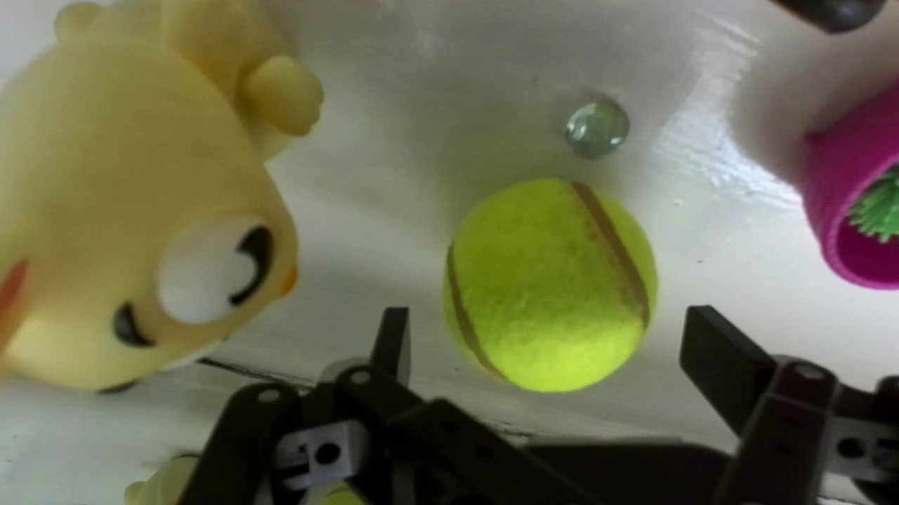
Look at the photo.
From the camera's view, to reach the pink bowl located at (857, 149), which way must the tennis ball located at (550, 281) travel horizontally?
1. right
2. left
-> 1.
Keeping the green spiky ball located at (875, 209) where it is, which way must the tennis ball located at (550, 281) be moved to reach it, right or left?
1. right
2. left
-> 1.
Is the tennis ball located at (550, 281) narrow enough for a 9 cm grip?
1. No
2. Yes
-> 2.
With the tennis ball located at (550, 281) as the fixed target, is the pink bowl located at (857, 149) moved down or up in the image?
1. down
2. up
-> 1.
